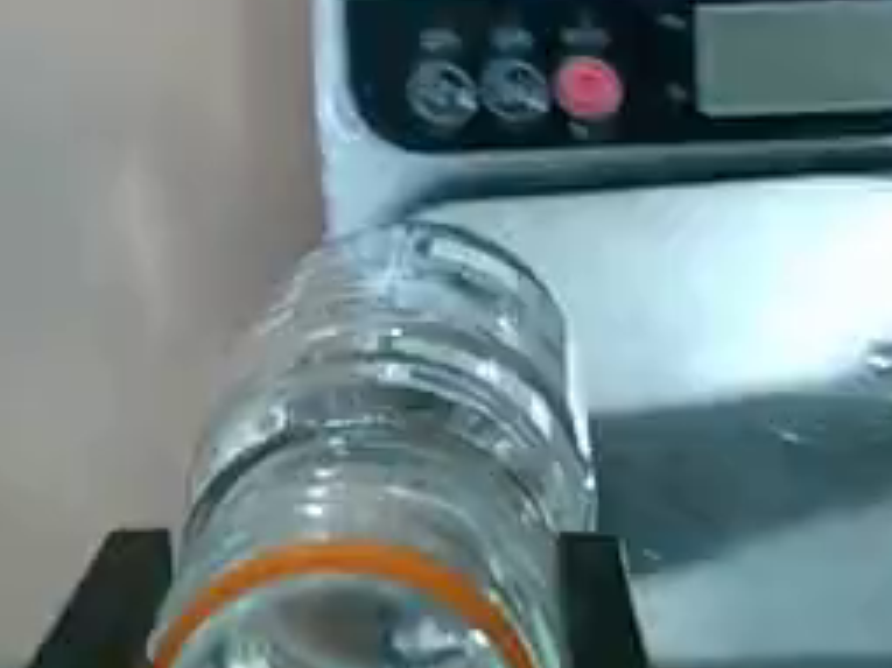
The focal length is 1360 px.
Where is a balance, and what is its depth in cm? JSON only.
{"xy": [855, 382], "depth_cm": 27.6}
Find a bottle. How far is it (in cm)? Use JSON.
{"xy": [383, 456], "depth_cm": 14.3}
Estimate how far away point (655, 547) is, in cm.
27.8
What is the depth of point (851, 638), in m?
0.281
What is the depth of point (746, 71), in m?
0.269
